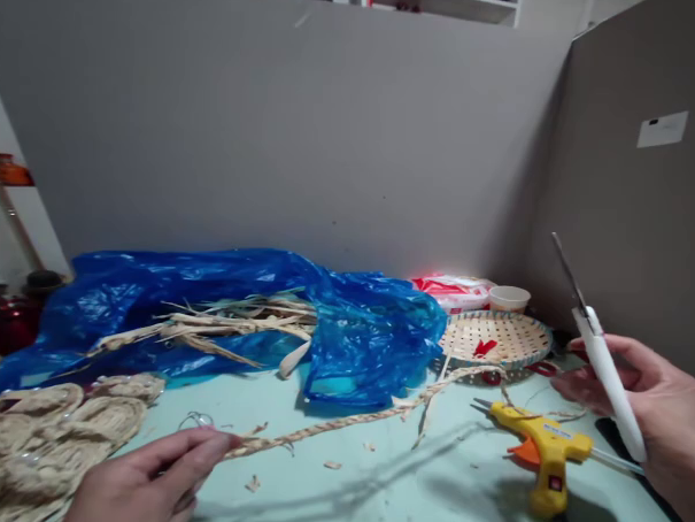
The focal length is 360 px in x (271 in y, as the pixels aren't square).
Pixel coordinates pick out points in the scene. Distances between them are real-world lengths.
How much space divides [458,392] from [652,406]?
256 millimetres

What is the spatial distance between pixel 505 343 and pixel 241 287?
430mm

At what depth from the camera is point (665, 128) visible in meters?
0.33

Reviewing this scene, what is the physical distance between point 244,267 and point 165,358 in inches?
6.92

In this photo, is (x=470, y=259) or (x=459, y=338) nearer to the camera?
(x=459, y=338)

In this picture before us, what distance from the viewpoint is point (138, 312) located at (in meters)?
0.56

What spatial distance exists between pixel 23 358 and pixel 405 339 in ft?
1.44

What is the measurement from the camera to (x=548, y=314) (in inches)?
22.24

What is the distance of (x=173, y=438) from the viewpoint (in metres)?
0.27

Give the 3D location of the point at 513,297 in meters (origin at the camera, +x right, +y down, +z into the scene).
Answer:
(0.272, 0.079, 0.544)

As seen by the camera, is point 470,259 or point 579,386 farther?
point 470,259

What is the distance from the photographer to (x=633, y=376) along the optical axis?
224 millimetres

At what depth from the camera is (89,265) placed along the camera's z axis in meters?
0.57

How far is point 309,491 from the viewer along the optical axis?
312 millimetres

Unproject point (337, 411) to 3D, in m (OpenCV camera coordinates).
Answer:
(-0.008, 0.213, 0.393)

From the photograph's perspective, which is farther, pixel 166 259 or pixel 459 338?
pixel 166 259

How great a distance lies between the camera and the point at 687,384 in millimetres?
192

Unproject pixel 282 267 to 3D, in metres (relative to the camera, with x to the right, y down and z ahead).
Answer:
(-0.088, 0.013, 0.557)

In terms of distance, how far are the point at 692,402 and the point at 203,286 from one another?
0.62 m

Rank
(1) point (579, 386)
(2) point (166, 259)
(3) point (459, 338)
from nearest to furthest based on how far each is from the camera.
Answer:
1. (1) point (579, 386)
2. (3) point (459, 338)
3. (2) point (166, 259)

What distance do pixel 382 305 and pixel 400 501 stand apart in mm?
326

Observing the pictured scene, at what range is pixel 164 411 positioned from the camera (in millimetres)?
435

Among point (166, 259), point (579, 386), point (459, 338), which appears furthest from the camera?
point (166, 259)
